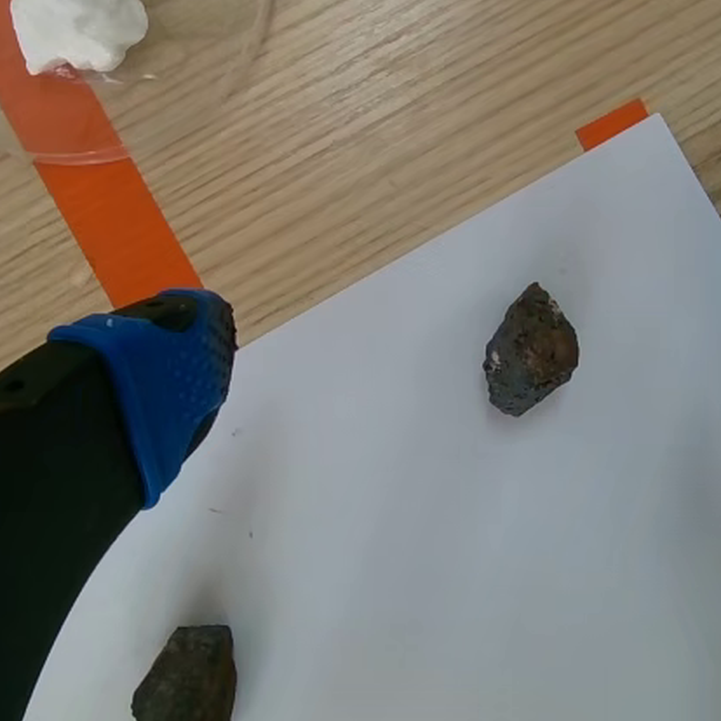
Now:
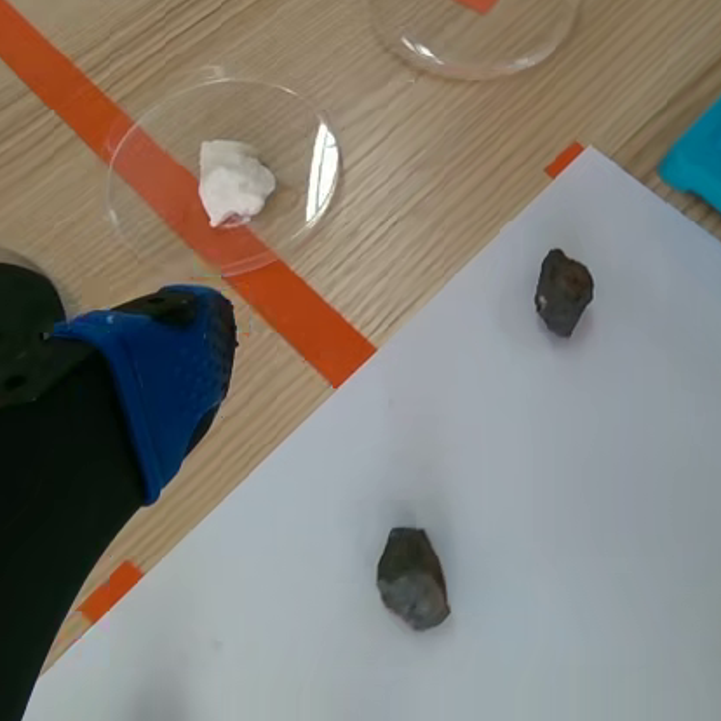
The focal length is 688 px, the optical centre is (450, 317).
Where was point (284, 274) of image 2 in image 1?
[132, 186]
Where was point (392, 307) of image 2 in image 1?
[279, 289]
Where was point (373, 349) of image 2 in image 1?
hidden
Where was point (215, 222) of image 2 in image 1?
[33, 68]
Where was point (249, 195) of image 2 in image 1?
[93, 42]
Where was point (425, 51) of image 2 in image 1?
out of view
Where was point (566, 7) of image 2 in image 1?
out of view
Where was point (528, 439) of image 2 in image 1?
[411, 544]
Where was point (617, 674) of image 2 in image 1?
out of view
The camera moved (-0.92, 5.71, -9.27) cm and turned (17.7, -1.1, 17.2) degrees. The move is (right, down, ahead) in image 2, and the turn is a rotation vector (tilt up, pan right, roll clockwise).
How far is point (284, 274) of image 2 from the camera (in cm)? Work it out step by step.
Match in image 1: (132, 186)
Lens distortion: small
Corrected for the turn = (132, 186) rotated by (-17.7, 1.1, -17.2) degrees = (152, 496)
Disparity in y = 496 − 274 = 222 px
Pixels from centre = 496 − 317 = 179 px
Depth = (focal length × move down − pixels from centre × move ahead) ÷ disparity = (688 × 5.71 − 179 × (-9.27)) ÷ 222 = (3928.48 − (-1659.33)) ÷ 222 = 5587.81 ÷ 222 = 25.2 cm
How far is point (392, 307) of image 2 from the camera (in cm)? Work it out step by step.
Match in image 1: (279, 289)
Lens distortion: small
Corrected for the turn = (279, 289) rotated by (-17.7, 1.1, -17.2) degrees = (317, 556)
Disparity in y = 556 − 307 = 249 px
Pixels from centre = 556 − 317 = 239 px
Depth = (focal length × move down − pixels from centre × move ahead) ÷ disparity = (688 × 5.71 − 239 × (-9.27)) ÷ 249 = (3928.48 − (-2215.53)) ÷ 249 = 6144.01 ÷ 249 = 24.7 cm
